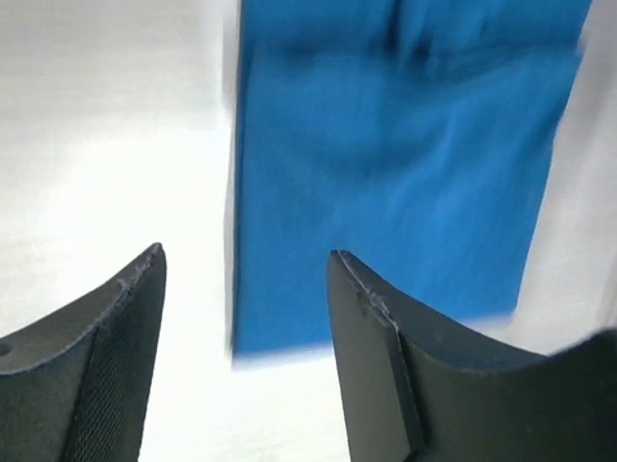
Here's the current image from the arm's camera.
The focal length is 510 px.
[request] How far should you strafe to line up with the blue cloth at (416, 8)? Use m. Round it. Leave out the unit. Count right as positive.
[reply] +0.09
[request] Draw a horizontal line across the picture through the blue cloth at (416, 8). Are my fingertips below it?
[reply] yes
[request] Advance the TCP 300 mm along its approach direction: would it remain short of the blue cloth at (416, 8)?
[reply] no
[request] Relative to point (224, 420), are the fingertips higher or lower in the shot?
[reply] higher
